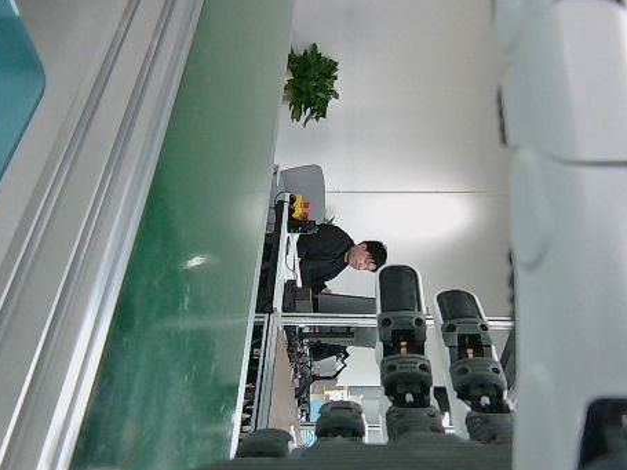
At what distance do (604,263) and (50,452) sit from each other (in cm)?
22.3

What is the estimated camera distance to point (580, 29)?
0.090 metres

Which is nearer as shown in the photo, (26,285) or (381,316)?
(381,316)

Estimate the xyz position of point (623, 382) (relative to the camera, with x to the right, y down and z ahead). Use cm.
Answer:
(3.8, 1.8, 7.6)

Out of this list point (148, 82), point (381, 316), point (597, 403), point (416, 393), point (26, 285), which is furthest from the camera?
point (148, 82)

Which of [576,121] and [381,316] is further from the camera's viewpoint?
[381,316]

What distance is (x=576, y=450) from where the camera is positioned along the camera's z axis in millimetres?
77

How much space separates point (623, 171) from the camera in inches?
3.24

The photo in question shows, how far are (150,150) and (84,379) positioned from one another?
13.6cm

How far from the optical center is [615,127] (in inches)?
3.32

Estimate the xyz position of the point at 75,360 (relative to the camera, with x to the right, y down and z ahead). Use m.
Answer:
(-0.097, 0.051, 0.262)

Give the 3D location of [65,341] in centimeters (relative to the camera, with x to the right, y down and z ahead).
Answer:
(-10.3, 4.4, 26.9)

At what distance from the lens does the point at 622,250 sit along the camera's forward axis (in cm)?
8.0

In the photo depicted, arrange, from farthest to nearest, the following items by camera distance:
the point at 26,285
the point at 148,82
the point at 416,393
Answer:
the point at 148,82 > the point at 26,285 > the point at 416,393

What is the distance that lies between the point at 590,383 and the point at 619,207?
23mm

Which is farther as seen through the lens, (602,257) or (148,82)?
(148,82)

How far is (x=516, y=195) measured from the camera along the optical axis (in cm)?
9.4

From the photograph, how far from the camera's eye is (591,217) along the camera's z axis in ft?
0.269

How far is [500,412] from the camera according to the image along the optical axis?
19.9 cm

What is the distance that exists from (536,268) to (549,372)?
0.047 ft

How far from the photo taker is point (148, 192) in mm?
341

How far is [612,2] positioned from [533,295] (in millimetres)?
44
